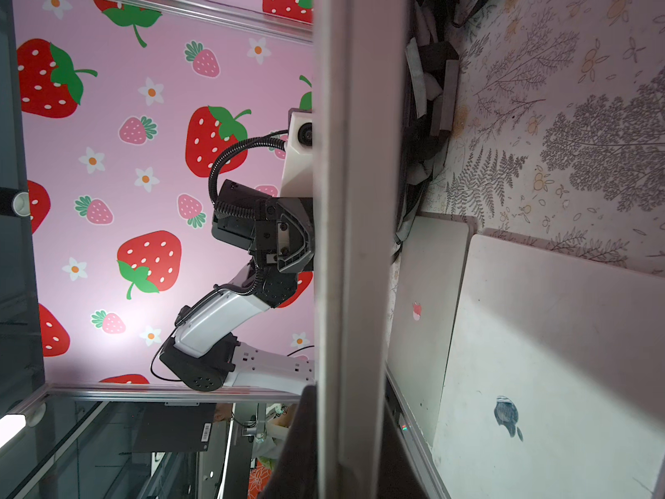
depth from camera for the spot at 199,242
roughly 84 centimeters
Okay, the spot at 380,470 versus the spot at 587,476: which one's closer to the camera?
the spot at 380,470
How far off is the spot at 587,476 from the spot at 213,127?
roughly 91 centimeters
Has the spot at 171,127 got more than 200 centimeters of space between it and the camera? Reply YES or NO.
NO
Can you tell me whether the spot at 557,480 or the spot at 470,227 is closer to the camera?
the spot at 557,480
Compute the depth of the spot at 213,127 in camera coordinates.
roughly 78 centimeters
What is the direct line distance between the spot at 470,227 and the spot at 171,127?
roughly 80 centimeters
